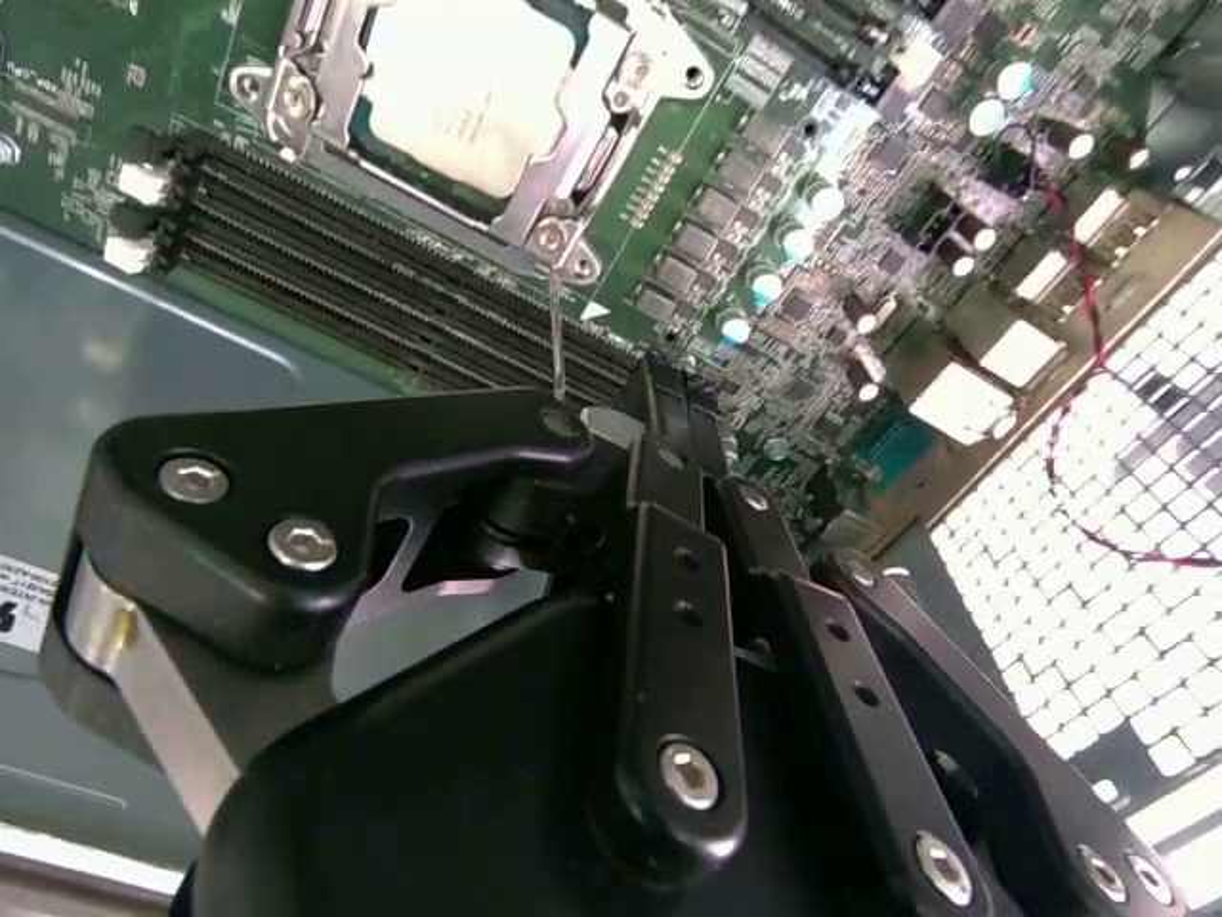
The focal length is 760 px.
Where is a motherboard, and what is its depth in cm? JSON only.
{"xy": [783, 195], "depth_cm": 19.8}
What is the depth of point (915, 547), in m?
0.21
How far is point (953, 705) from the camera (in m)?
0.10
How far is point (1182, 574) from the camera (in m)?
0.14
